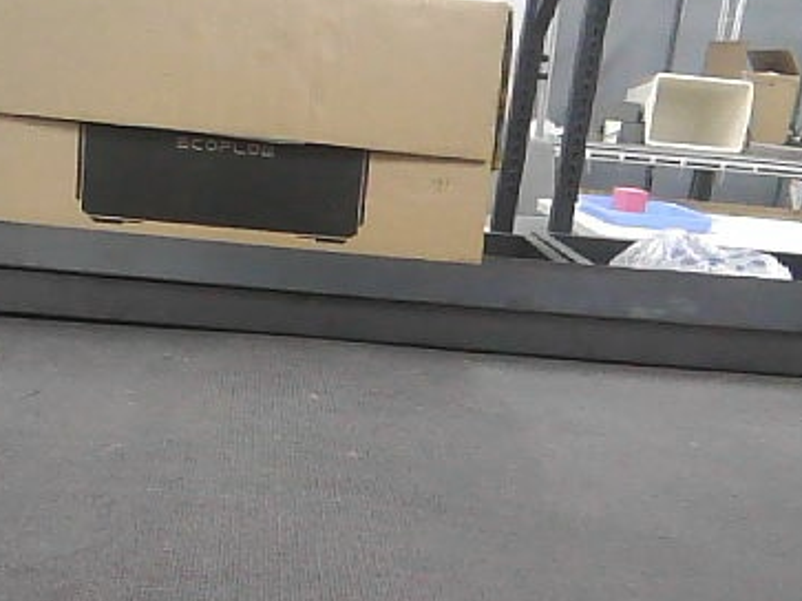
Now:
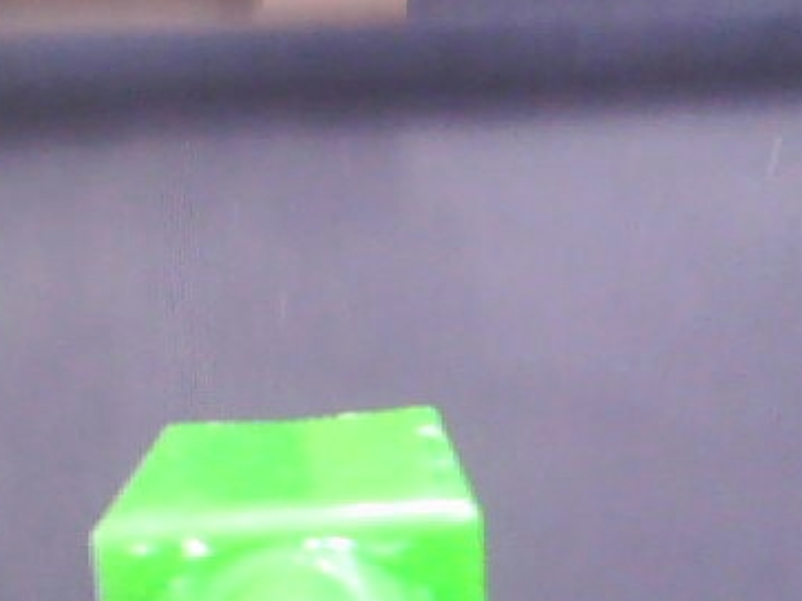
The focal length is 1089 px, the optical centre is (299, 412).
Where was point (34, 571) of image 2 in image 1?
[98, 592]
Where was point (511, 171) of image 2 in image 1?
[569, 396]
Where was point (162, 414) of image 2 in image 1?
[235, 506]
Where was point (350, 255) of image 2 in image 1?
[417, 430]
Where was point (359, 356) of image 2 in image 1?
[420, 493]
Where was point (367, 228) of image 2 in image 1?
[434, 416]
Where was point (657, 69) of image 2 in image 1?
[706, 341]
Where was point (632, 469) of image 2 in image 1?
[683, 597]
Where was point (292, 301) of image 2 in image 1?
[361, 452]
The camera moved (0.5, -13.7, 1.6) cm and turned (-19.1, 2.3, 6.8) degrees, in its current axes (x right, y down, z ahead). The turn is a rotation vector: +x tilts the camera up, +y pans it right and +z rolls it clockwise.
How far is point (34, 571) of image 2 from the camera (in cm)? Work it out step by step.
Match in image 1: (98, 592)
Lens distortion: small
Without the rotation = (98, 592) rotated by (19.1, -2.3, -6.8) degrees = (54, 252)
Shift in y = 252 - 571 = -319 px
Pixels from centre = 252 - 412 = -160 px
Depth = (focal length · move down - pixels from centre · move ahead) / shift = (1089 · (-13.7) - (-160) · 1.6) / (-319) = (-14919.3 - (-256)) / (-319) = -14663.3 / (-319) = 46.0 cm
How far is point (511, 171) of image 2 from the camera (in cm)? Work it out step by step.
Match in image 1: (569, 396)
Lens distortion: small
Without the rotation = (569, 396) rotated by (19.1, -2.3, -6.8) degrees = (513, -13)
Shift in y = -13 - 171 = -184 px
Pixels from centre = -13 - 412 = -425 px
Depth = (focal length · move down - pixels from centre · move ahead) / shift = (1089 · (-13.7) - (-425) · 1.6) / (-184) = (-14919.3 - (-680)) / (-184) = -14239.3 / (-184) = 77.4 cm
